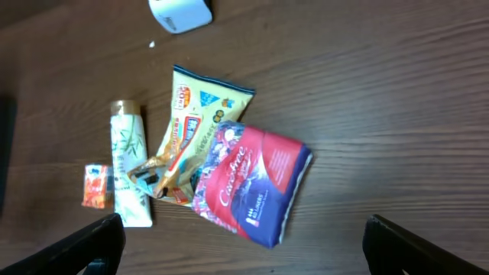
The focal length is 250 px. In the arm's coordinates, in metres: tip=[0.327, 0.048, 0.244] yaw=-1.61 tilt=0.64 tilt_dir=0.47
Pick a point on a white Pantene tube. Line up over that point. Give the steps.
White Pantene tube: at (130, 155)
Spot straight below the gripper: (307, 185)
Error right in the picture ≈ -0.281 m
Error up in the picture ≈ 0.041 m
Picture right, in the arm's axes = (cos(yaw), sin(yaw)) = (cos(-1.61), sin(-1.61)) = (-0.039, -0.999)
Picture up, in the arm's axes = (-sin(yaw), cos(yaw)) = (0.999, -0.039)
Move = error right * picture right + error up * picture up = -0.281 * (-0.039, -0.999) + 0.041 * (0.999, -0.039) = (0.052, 0.279) m
New position = tip + move = (0.327, 0.048) + (0.052, 0.279) = (0.379, 0.327) m
Distance to move = sqrt(0.052^2 + 0.279^2) = 0.284 m
Lined up already (within 0.02 m)? 0.284 >= 0.02, so no
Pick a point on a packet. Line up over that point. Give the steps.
Packet: at (255, 165)
Spot straight below the gripper: (307, 185)
Error right in the picture ≈ -0.055 m
Error up in the picture ≈ 0.026 m
Picture right, in the arm's axes = (cos(yaw), sin(yaw)) = (cos(-1.61), sin(-1.61)) = (-0.039, -0.999)
Picture up, in the arm's axes = (-sin(yaw), cos(yaw)) = (0.999, -0.039)
Move = error right * picture right + error up * picture up = -0.055 * (-0.039, -0.999) + 0.026 * (0.999, -0.039) = (0.028, 0.054) m
New position = tip + move = (0.327, 0.048) + (0.028, 0.054) = (0.355, 0.102) m
Distance to move = sqrt(0.028^2 + 0.054^2) = 0.061 m
Lined up already (within 0.02 m)? 0.061 >= 0.02, so no
